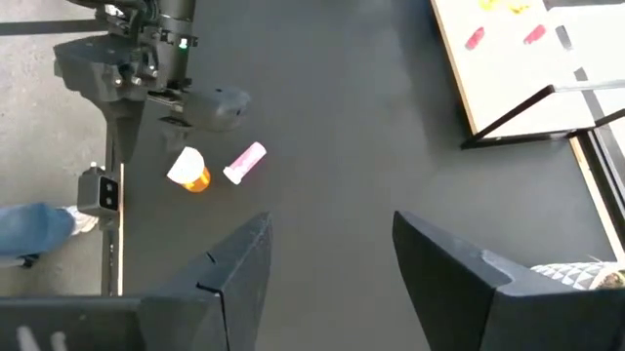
From the viewpoint of this photo, pixel 593,136 is 51.3cm away.
Taking depth into account, the orange bottle near 191,172 and the pink bottle near 245,160 are 8.1cm apart.
The extra depth of pixel 34,32 over the orange bottle near 191,172 is 101.5cm.
The depth at the pink bottle near 245,160 is 44.5cm.
Pixel 619,260 appears at a camera distance of 47.0cm.
Relative to the camera, pixel 44,51 sits at a depth of 137.7cm.
